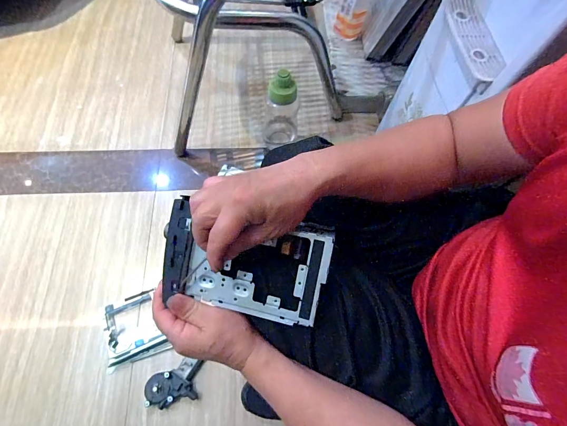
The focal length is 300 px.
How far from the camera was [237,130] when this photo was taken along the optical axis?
104.6 cm

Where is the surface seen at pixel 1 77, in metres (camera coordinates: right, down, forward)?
(-0.994, -0.477, 1.070)

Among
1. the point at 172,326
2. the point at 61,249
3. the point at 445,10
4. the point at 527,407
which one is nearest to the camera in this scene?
the point at 527,407

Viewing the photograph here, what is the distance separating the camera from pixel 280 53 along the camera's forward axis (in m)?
1.229

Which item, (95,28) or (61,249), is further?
(95,28)

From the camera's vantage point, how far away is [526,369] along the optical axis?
8.30 inches

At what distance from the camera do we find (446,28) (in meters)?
0.598

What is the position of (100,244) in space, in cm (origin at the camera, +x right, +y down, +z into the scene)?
(-52.2, 8.9, 86.5)

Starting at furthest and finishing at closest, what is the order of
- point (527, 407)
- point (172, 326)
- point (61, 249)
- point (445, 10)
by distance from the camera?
point (61, 249), point (445, 10), point (172, 326), point (527, 407)

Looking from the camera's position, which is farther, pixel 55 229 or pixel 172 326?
pixel 55 229

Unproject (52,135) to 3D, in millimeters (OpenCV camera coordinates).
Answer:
(-764, -258, 1005)

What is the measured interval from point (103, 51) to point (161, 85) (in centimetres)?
29.3

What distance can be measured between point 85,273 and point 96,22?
1.049 metres

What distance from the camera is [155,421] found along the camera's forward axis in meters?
0.705

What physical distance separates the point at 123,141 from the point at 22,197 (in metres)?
0.329

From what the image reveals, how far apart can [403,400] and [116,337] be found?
0.687 metres

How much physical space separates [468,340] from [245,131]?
2.937 feet

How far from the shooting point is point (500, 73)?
49.4 cm

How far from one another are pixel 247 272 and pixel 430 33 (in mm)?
694

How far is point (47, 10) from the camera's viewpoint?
1.278 meters

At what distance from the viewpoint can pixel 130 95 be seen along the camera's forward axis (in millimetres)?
1091

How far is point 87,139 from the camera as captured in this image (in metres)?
1.007

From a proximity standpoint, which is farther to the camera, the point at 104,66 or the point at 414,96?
the point at 104,66
